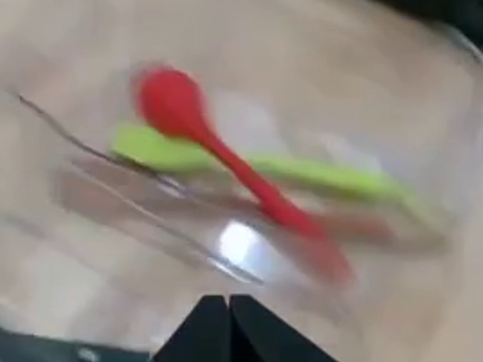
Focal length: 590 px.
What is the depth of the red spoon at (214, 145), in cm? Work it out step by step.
Physical size ≈ 20.2 cm
Edge pixels: (142, 73), (346, 277)
Size in pixels = √((346 − 142)² + (277 − 73)²) = 288 px
Distance = focal length × physical size / size in pixels = 590 × 20.2 / 288 = 41.4 cm
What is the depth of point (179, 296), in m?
0.365
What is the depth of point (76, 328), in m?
0.351
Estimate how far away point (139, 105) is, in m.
0.428
